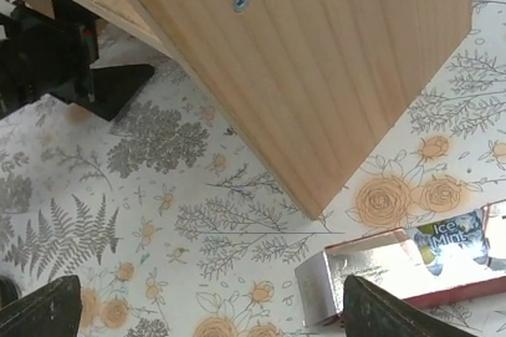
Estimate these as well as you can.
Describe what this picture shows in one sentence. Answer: A wooden structure and a shiny carton labelled Ice Mints rest on a surface printed with flowers and ferns, with dark gripper parts showing at the bottom edge and a black device at the upper left.
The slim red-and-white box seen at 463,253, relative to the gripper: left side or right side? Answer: right
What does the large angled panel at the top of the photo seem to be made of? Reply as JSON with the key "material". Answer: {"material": "wood"}
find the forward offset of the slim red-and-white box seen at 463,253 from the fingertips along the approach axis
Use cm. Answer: 9.9
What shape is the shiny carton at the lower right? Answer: It is a long, narrow rectangular box.
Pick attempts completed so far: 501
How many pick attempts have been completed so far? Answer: 501 pick attempts
